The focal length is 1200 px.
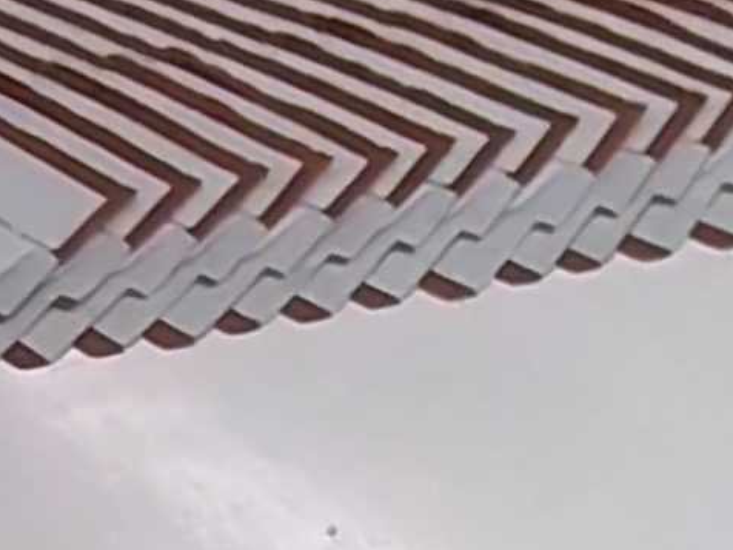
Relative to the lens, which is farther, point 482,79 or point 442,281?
point 482,79

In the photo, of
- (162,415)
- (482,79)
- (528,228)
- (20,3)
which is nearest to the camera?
(162,415)

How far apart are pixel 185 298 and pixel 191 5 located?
0.189 meters

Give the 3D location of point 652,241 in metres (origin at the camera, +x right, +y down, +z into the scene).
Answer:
(0.110, -0.013, 0.469)

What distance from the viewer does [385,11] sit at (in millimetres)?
564

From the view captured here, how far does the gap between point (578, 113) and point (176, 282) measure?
181 mm

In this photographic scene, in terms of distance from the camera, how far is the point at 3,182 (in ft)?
1.599

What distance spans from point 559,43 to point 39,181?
235 mm

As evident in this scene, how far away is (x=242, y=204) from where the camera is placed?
481 millimetres

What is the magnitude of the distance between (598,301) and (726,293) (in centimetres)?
4.7

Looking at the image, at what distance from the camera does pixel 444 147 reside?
1.628 feet

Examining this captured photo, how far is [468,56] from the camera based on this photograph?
1.764 ft

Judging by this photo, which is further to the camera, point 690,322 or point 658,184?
point 658,184

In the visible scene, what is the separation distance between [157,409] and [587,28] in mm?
265

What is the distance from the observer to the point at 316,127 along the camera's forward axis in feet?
1.659

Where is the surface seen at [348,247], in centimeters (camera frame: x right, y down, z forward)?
(-0.7, -1.1, 46.9)

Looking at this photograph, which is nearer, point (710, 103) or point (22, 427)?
point (22, 427)

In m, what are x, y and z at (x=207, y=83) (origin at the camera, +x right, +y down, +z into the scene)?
(-0.071, -0.085, 0.537)

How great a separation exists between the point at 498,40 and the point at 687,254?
0.141 m

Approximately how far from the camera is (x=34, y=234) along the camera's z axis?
0.470m

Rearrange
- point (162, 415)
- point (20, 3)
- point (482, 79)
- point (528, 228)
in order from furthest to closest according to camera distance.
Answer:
point (20, 3) → point (482, 79) → point (528, 228) → point (162, 415)

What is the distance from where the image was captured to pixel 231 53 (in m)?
0.554

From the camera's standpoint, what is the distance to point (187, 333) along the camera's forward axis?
1.470ft
